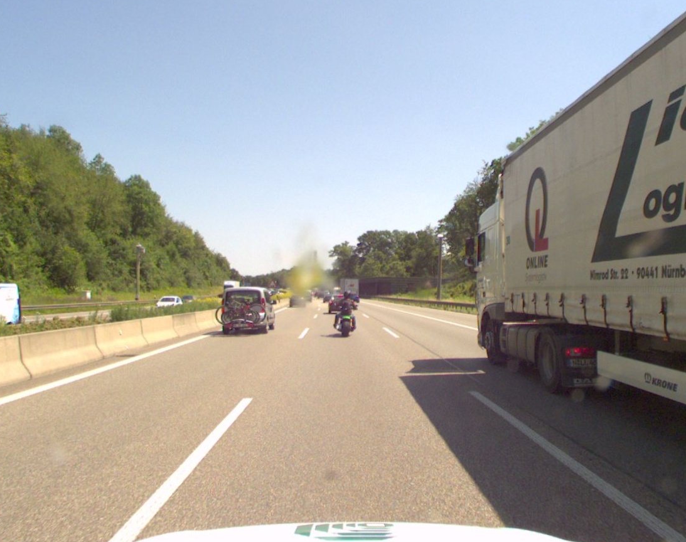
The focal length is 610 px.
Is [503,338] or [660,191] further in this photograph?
[503,338]

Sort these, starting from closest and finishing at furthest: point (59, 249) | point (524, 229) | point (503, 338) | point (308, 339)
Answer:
point (524, 229) < point (503, 338) < point (308, 339) < point (59, 249)

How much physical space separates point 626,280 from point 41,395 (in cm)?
839

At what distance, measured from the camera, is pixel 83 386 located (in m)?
10.4

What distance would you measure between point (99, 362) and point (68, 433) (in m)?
7.71

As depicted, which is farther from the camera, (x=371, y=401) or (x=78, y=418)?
(x=371, y=401)

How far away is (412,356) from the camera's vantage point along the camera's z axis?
14.6 m

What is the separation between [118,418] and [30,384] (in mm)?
4025

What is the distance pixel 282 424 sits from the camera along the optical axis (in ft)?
23.2

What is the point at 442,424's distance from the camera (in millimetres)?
6987

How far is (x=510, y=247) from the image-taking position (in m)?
11.6

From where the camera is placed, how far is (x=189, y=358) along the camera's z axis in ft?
48.5

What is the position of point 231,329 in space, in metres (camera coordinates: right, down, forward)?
(-3.97, 2.09, 21.76)

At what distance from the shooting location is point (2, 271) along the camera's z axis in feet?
194

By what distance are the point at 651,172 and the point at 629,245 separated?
0.85m

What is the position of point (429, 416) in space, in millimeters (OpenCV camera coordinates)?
(1070, 1772, 7392)

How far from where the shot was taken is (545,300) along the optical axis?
30.5 ft

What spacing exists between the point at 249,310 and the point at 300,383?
11.9 meters

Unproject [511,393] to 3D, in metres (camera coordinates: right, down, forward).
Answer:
(2.55, 1.83, 9.13)

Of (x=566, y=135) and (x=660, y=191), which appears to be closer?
(x=660, y=191)

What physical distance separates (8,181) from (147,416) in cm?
7707

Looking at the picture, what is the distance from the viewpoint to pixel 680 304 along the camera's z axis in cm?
559

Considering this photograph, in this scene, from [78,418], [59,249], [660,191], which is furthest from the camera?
[59,249]
